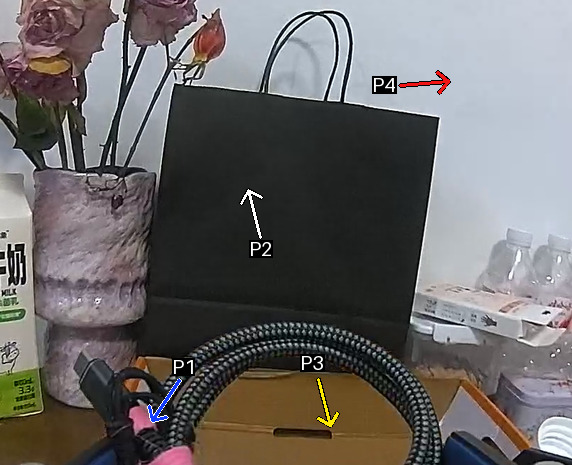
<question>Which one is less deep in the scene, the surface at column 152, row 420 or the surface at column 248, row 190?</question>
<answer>The surface at column 152, row 420</answer>
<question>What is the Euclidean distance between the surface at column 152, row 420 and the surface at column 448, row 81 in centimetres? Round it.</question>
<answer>56 centimeters</answer>
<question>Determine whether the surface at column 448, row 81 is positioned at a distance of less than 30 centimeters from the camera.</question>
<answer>No</answer>
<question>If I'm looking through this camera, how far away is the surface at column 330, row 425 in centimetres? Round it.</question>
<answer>50 centimeters</answer>
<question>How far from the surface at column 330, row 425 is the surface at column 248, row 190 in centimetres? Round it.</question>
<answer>24 centimeters</answer>
